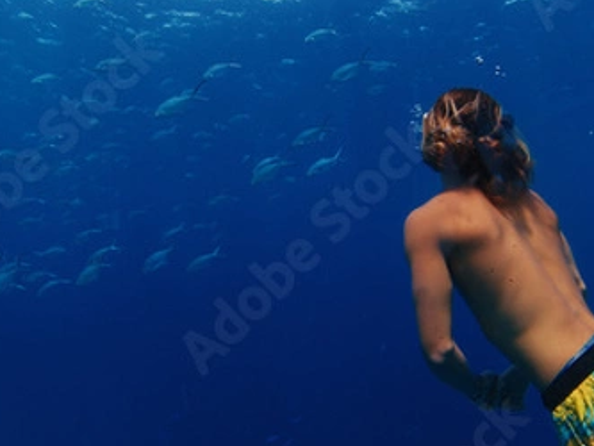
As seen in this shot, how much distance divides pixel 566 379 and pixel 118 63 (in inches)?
536

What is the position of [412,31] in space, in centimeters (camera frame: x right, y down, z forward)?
(397, -656, 2174)

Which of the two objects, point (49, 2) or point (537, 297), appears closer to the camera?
point (537, 297)

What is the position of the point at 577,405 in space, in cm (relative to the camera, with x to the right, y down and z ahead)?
(108, 70, 245)

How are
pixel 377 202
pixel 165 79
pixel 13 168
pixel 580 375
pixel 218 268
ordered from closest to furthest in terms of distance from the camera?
pixel 580 375 < pixel 165 79 < pixel 13 168 < pixel 377 202 < pixel 218 268

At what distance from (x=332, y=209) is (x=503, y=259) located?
5051 centimetres

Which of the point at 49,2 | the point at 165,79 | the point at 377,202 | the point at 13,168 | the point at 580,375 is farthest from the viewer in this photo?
the point at 377,202

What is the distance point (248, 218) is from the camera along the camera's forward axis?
160 feet

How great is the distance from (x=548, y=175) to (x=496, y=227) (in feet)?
131

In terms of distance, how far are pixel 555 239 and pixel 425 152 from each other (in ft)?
2.53

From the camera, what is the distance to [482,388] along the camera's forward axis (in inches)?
104

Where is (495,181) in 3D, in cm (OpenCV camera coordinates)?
(85, -18, 273)

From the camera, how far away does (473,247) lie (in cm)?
251

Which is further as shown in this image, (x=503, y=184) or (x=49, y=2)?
(x=49, y=2)

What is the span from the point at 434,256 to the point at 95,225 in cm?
4833

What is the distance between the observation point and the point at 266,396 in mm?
40260

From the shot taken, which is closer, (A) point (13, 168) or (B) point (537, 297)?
(B) point (537, 297)

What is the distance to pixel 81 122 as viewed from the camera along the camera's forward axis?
99.8 ft

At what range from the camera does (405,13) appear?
67.9 feet

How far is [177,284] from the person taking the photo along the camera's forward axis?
71509 mm

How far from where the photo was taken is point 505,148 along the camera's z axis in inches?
108

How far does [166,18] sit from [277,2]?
3920 millimetres

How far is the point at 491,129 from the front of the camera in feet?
8.93
